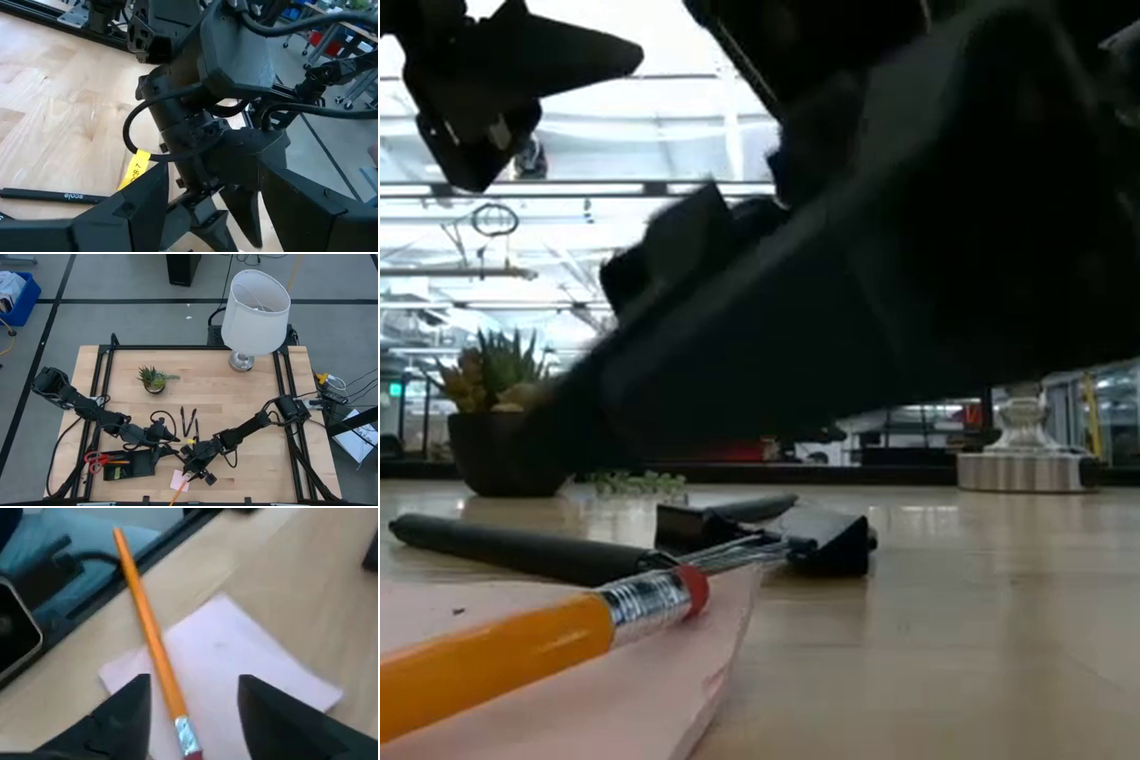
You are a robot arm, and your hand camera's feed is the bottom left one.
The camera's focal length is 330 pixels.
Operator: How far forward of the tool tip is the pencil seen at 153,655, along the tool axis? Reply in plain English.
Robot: The forward offset of the pencil seen at 153,655 from the gripper's fingertips along the approach axis is 0.04 m.
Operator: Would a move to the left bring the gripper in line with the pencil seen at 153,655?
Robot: Yes
